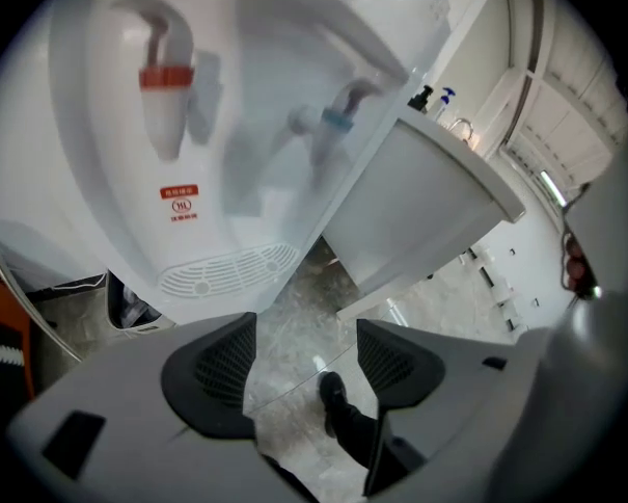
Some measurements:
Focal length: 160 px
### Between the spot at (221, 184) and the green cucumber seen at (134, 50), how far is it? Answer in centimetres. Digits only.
Not visible.

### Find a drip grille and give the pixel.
(224, 271)

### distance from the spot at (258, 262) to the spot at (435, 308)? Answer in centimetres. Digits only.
157.6

